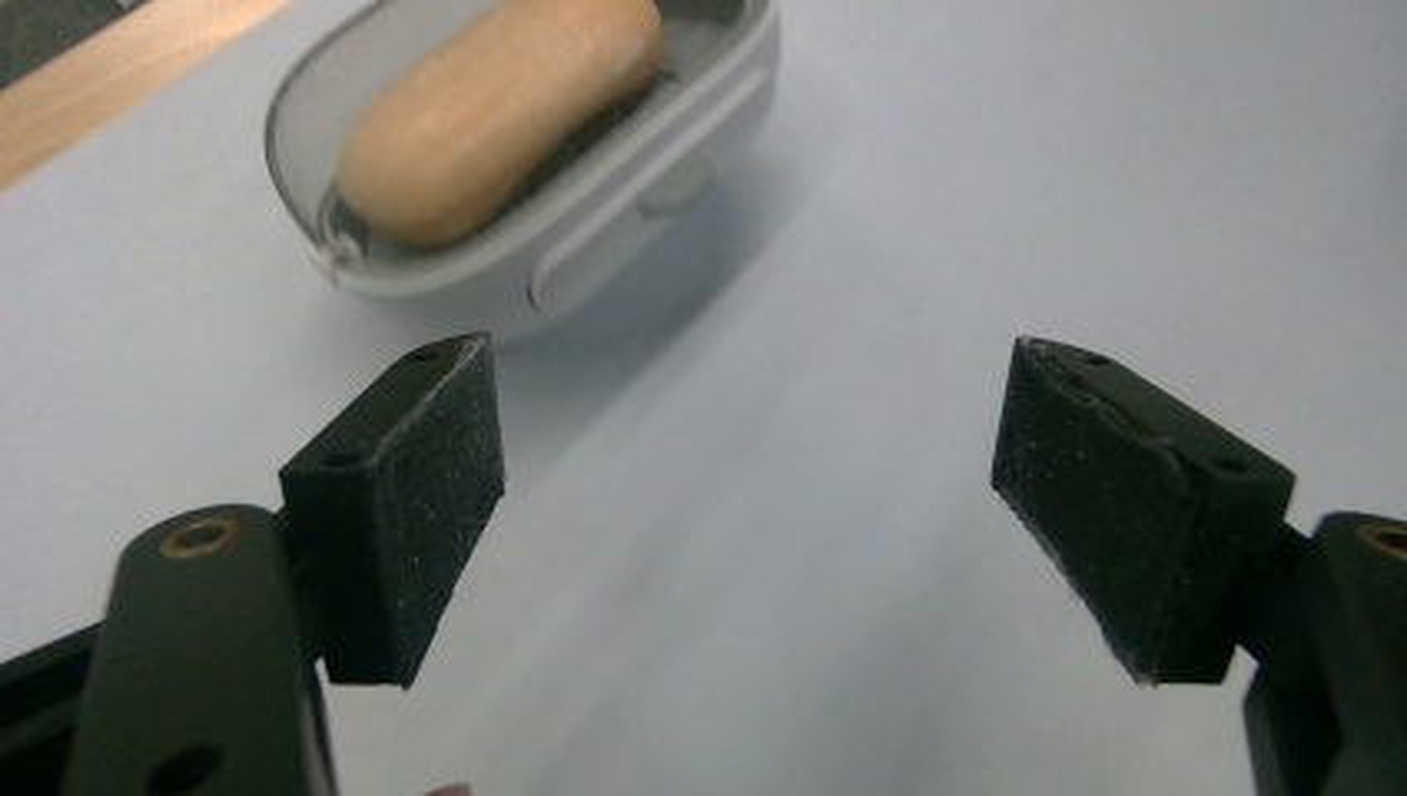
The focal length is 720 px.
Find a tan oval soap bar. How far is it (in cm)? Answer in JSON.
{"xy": [549, 58], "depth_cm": 16.8}
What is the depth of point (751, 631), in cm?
18.0
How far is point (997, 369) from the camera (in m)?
0.206
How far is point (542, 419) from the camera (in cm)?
19.8
